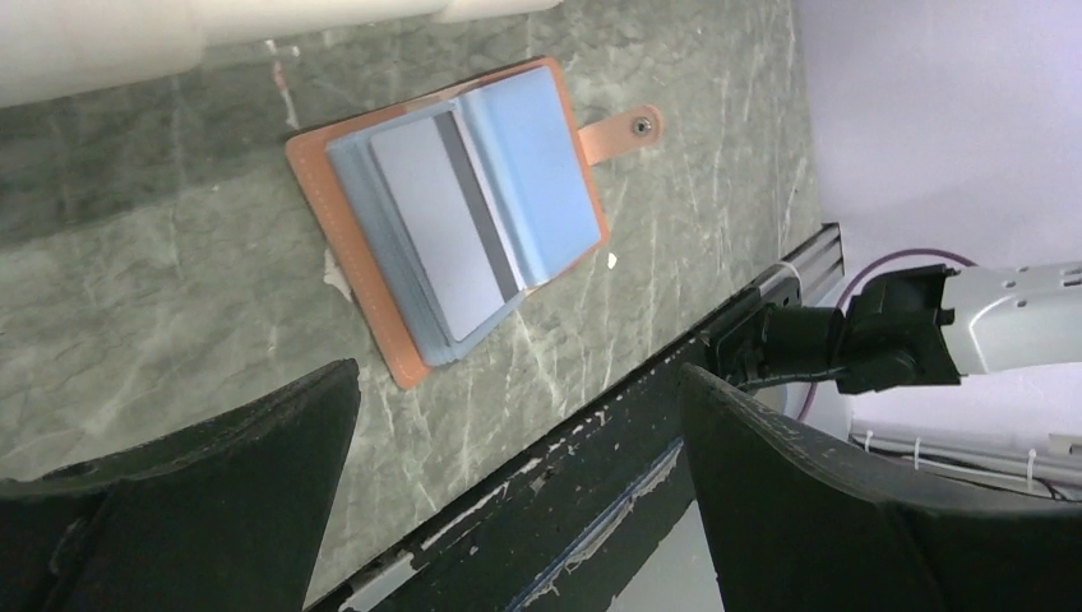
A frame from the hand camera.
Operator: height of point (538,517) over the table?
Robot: 0.00 m
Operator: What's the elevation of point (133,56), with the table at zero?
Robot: 0.06 m
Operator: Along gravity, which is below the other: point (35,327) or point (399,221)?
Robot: point (35,327)
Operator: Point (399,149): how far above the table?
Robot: 0.02 m
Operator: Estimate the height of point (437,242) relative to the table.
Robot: 0.02 m
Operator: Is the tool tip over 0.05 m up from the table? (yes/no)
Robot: yes
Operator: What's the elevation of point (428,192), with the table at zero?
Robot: 0.02 m
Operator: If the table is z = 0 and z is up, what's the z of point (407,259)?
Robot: 0.02 m
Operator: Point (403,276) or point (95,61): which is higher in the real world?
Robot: point (95,61)
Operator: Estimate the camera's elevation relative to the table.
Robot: 0.20 m
